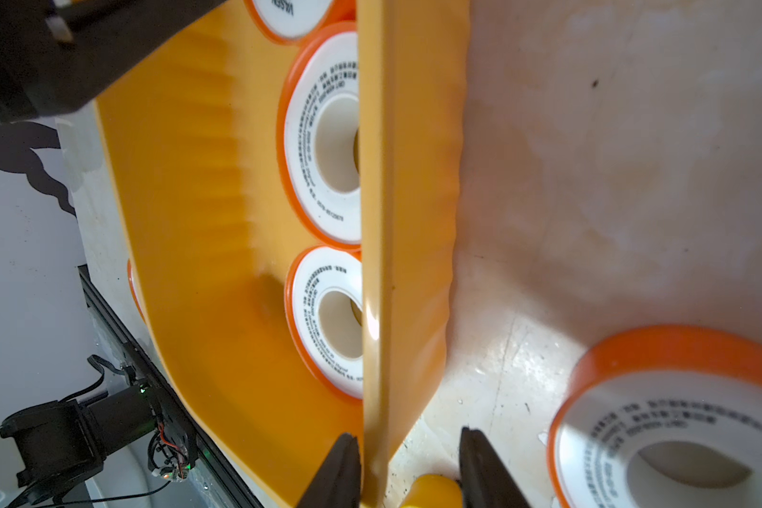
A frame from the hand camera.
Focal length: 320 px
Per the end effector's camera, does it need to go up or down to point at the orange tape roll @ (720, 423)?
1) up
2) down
1)
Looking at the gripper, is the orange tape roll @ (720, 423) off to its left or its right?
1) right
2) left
1)
